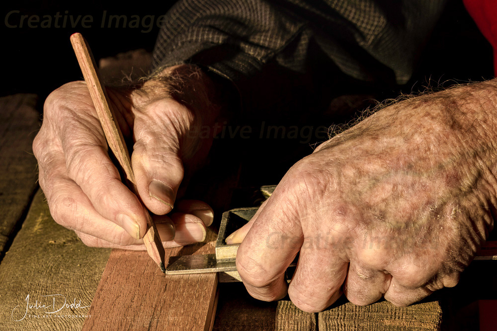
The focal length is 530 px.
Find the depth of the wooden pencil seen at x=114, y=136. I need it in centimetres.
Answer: 26.5 cm
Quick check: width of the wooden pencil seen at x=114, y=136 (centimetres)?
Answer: 0.7 cm
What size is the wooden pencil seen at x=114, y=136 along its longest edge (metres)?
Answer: 0.125 m
